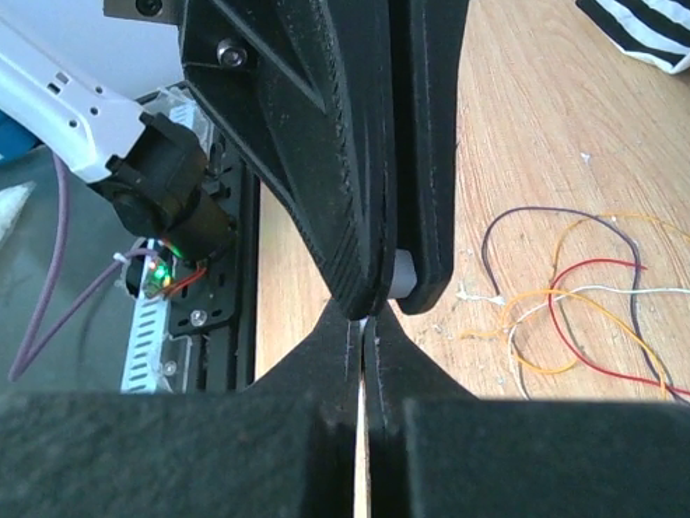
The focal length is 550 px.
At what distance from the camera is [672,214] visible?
398 millimetres

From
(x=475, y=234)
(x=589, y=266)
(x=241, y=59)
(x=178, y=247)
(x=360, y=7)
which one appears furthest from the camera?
(x=178, y=247)

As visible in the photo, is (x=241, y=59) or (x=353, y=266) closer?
(x=353, y=266)

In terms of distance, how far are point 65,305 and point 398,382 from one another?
0.602 meters

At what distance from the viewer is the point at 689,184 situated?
0.406 m

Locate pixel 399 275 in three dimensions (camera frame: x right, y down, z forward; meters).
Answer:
(0.010, 0.003, 0.097)

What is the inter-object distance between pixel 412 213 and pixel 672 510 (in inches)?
2.73

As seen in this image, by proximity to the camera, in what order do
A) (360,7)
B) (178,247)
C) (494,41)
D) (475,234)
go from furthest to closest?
(494,41) > (178,247) > (475,234) > (360,7)

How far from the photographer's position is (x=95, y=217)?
670 mm

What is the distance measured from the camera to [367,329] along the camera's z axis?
11.0 centimetres

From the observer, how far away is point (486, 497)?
31 millimetres

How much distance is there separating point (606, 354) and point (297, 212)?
327mm

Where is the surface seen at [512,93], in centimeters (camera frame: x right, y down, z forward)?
(16.6, -16.4, 52.8)

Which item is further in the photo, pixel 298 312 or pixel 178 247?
pixel 178 247

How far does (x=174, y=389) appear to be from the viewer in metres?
0.483

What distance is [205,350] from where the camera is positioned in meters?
0.502

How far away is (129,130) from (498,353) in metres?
0.328

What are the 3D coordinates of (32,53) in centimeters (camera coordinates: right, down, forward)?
(-21.8, -14.4, 38.9)

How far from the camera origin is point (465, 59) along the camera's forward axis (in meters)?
0.582

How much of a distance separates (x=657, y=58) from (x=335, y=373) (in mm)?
504

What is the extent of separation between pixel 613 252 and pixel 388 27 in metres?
0.367

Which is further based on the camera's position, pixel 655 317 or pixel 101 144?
pixel 101 144

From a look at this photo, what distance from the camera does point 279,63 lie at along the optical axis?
102mm
